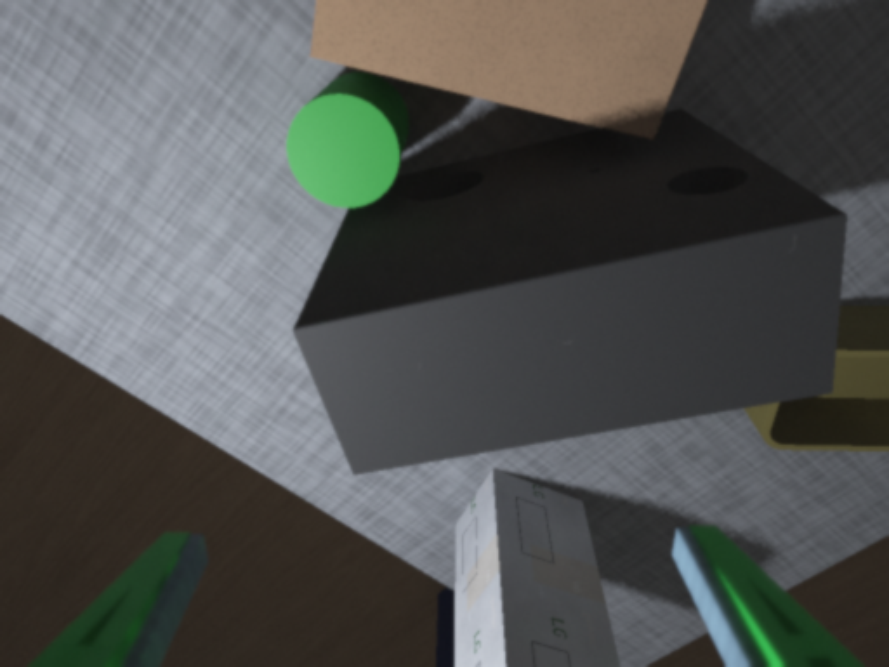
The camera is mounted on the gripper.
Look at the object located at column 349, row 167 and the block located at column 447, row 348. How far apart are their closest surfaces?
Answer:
0.7 cm.
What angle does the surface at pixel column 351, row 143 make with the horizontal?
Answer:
0 degrees.
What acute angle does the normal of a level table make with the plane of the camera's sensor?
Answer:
60 degrees.
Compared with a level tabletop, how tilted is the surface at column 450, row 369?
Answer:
0 degrees.
